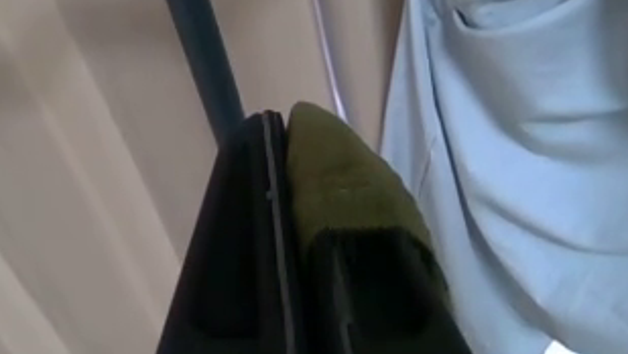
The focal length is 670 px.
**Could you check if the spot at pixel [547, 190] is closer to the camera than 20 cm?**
No

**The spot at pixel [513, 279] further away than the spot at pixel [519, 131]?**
Yes

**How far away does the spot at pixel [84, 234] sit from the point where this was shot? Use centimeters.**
About 70.8 cm

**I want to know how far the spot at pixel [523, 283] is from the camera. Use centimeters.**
About 62.3 cm

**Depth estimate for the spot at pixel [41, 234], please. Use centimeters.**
About 69.0 cm

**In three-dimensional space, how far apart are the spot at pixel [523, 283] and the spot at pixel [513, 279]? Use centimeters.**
About 5.2 cm

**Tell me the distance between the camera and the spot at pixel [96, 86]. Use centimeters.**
About 60.1 cm

